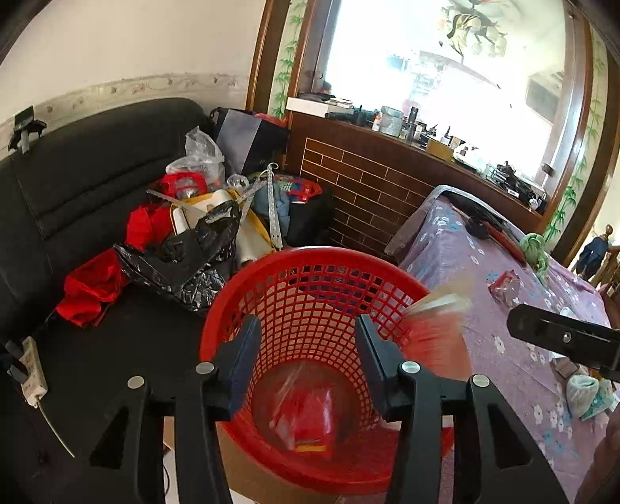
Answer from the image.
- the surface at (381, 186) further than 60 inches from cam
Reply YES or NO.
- NO
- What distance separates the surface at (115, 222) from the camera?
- approximately 24.1 inches
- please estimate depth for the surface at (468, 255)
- approximately 14.6 inches
